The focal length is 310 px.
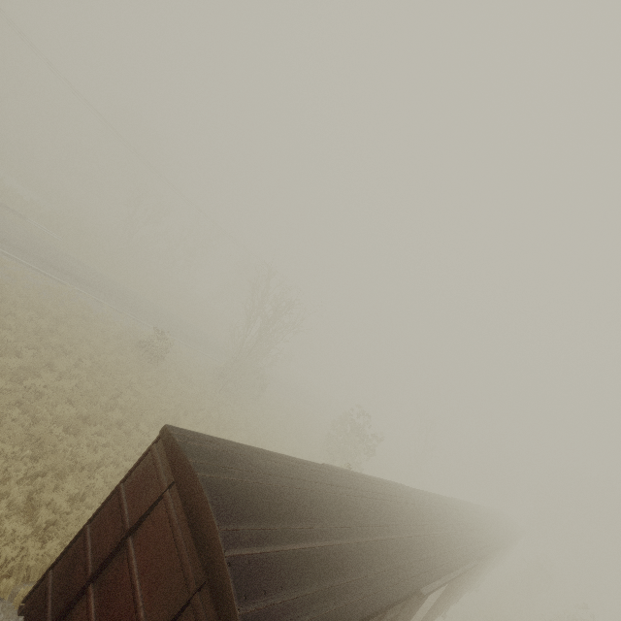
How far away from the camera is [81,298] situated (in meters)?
20.6

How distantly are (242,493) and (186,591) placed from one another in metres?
1.26

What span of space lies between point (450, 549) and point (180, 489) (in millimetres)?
10294

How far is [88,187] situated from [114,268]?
29360 millimetres

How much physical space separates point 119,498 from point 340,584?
12.4 feet

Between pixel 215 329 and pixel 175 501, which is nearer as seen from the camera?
pixel 175 501

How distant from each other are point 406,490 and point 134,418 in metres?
12.1

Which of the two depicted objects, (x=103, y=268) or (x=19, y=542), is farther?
(x=103, y=268)

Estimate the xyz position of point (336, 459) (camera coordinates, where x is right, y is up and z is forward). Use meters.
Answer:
(1.93, -11.21, 23.36)

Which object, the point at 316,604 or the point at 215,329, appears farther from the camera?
the point at 215,329

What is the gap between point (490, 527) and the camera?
20562 mm

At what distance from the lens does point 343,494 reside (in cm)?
754

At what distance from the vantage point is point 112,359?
1669 centimetres

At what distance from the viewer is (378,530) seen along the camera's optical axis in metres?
7.28

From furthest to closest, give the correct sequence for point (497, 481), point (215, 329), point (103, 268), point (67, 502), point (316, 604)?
point (497, 481), point (215, 329), point (103, 268), point (67, 502), point (316, 604)

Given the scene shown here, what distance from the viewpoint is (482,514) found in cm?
2323

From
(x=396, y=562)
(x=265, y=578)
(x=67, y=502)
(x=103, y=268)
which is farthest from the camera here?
(x=103, y=268)

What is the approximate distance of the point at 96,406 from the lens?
12.9 meters

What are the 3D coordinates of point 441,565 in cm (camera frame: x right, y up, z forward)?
(362, -706, 860)
